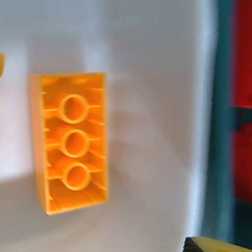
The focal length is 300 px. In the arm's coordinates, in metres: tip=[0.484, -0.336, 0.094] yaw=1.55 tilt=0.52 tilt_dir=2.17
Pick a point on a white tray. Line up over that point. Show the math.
White tray: pixel (139, 45)
Where the gripper would land: (38, 193)
Error right in the image ≈ 0.042 m
Error up in the image ≈ 0.069 m
Image right, in the arm's axes = (cos(yaw), sin(yaw)) = (cos(1.55), sin(1.55)) = (0.021, 1.000)
Image up, in the arm's axes = (-sin(yaw), cos(yaw)) = (-1.000, 0.021)
Move = error right × image right + error up × image up = 0.042 × (0.021, 1.000) + 0.069 × (-1.000, 0.021) = (-0.068, 0.043) m
Goal = tip + move = (0.484, -0.336) + (-0.068, 0.043) = (0.416, -0.293) m
Length of the move = √((-0.068)² + 0.043²) = 0.080 m
Lined up to begin with (within 0.02 m)? 0.080 ≥ 0.02, so no
